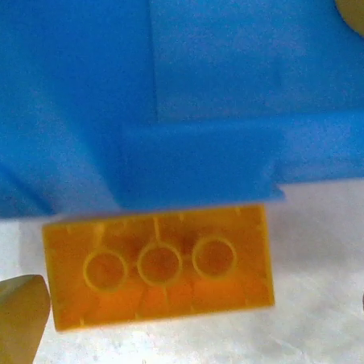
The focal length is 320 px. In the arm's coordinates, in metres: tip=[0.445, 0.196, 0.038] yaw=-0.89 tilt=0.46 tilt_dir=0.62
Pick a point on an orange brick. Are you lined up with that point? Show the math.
Orange brick: at (160, 268)
Spot straight below the gripper: (206, 290)
Error right in the image ≈ -0.014 m
Error up in the image ≈ 0.007 m
Image right, in the arm's axes = (cos(yaw), sin(yaw)) = (cos(-0.89), sin(-0.89)) = (0.629, -0.777)
Image up, in the arm's axes = (-sin(yaw), cos(yaw)) = (0.777, 0.629)
Move = error right · image right + error up · image up = -0.014 · (0.629, -0.777) + 0.007 · (0.777, 0.629) = (-0.003, 0.015) m
New position = tip + move = (0.445, 0.196) + (-0.003, 0.015) = (0.442, 0.211) m
Distance to move = √((-0.003)² + 0.015²) = 0.015 m
Lined up (within 0.02 m)? 0.015 < 0.02, so yes
